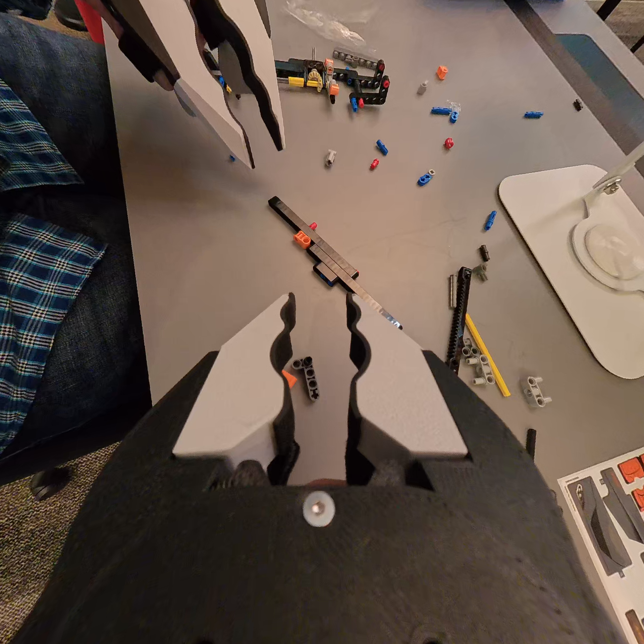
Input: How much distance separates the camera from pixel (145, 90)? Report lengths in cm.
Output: 26.2 cm
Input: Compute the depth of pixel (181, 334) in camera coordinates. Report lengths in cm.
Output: 19.4 cm
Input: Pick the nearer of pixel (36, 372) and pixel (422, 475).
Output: pixel (422, 475)
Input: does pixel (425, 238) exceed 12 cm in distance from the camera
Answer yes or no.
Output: yes
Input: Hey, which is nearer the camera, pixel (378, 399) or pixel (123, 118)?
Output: pixel (378, 399)
